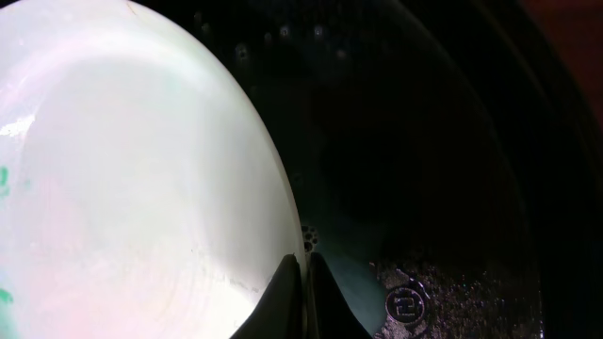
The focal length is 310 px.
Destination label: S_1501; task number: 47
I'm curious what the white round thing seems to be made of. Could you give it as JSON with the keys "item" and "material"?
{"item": "white plate", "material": "looks like glazed ceramic or a similar smooth, glossy material"}
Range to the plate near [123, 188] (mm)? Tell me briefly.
121 millimeters or so.
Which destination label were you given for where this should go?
The destination label is S_1501.
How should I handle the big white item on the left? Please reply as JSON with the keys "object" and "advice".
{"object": "white plate", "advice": "Grip it firmly by the rim and move it slowly so it doesn't slip or knock against anything."}
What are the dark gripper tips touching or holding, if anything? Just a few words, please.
The rim of a white plate
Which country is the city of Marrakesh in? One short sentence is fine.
Marrakesh is in Morocco.
